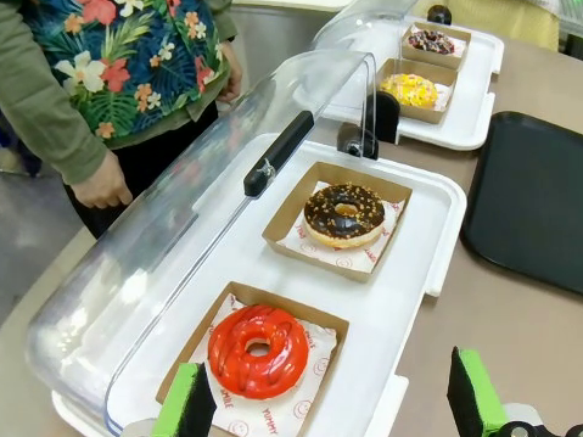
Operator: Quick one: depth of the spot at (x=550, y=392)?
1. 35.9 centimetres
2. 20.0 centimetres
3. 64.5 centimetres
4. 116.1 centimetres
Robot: 1
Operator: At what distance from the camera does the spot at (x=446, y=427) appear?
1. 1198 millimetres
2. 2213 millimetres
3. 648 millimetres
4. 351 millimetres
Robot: 4
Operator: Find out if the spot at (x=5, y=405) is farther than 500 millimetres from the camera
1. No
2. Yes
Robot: 2
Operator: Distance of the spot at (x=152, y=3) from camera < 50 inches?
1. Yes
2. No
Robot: 1
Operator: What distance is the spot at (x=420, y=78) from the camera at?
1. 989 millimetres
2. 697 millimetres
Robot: 2
